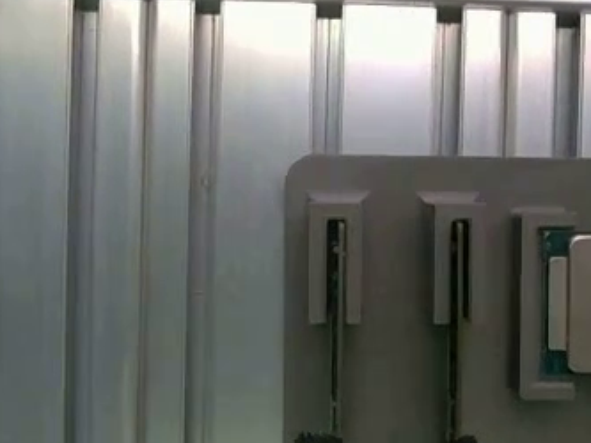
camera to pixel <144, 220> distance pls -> Looks like 23.6cm.
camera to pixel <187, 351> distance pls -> Looks like 23.7cm.
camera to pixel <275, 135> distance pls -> Looks like 23.0cm.
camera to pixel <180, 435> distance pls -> Looks like 23.7cm.
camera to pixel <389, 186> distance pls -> Looks like 22.3cm.
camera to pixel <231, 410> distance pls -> Looks like 23.4cm.
